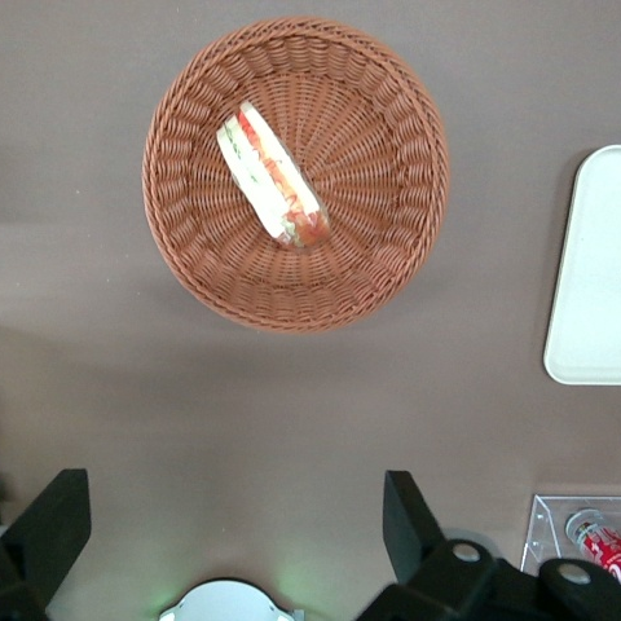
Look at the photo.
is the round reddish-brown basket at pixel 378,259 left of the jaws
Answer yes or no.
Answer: No
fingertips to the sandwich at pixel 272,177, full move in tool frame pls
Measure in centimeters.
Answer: Right 1 centimeter / up 13 centimeters / forward 30 centimeters
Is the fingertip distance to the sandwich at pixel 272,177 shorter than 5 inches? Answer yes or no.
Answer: No
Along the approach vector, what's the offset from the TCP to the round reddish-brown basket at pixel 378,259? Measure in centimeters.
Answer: 38 centimeters
